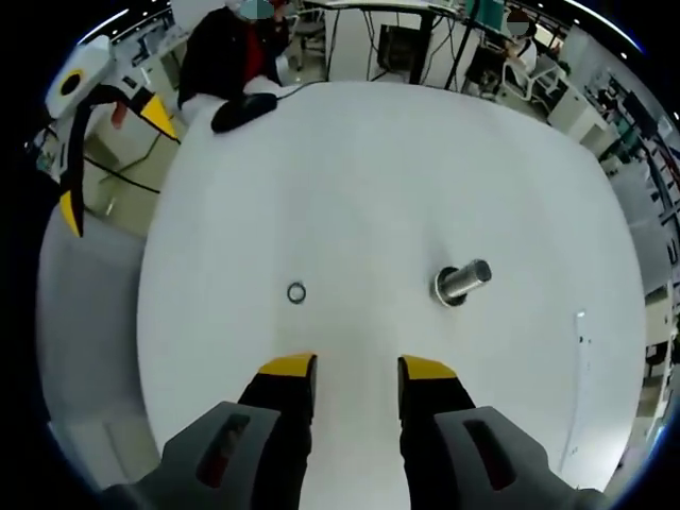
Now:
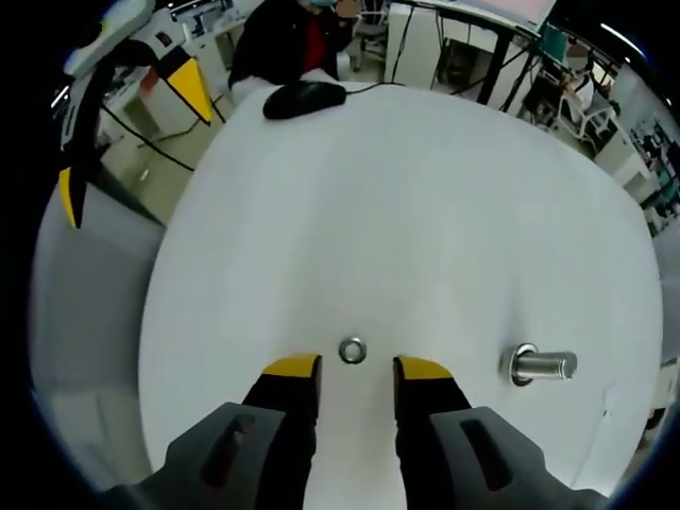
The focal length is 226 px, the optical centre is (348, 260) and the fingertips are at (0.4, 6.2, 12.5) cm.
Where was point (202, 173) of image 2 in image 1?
[168, 192]
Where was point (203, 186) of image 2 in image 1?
[171, 204]
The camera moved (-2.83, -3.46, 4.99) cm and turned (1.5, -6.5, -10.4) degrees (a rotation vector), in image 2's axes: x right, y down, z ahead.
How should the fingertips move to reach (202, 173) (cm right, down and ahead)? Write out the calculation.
Same point in image 1: (168, 192)
Lens distortion: too large to triangulate
Estimated depth ≈ 21.0 cm
Right of the camera ≈ -17.1 cm
Down from the camera ≈ -10.1 cm
Offset = (right, down, depth) − fingertips = (-17.1, -10.1, 21.0) − (0.4, 6.2, 12.5) = (-17.5, -16.3, 8.5) cm
Between the fingers? no
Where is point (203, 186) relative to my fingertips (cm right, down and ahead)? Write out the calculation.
Same point in image 1: (171, 204)
Lens distortion: too large to triangulate
Estimated depth ≈ 20.3 cm
Right of the camera ≈ -16.0 cm
Down from the camera ≈ -8.2 cm
Offset = (right, down, depth) − fingertips = (-16.0, -8.2, 20.3) − (0.4, 6.2, 12.5) = (-16.4, -14.4, 7.8) cm
Between the fingers? no
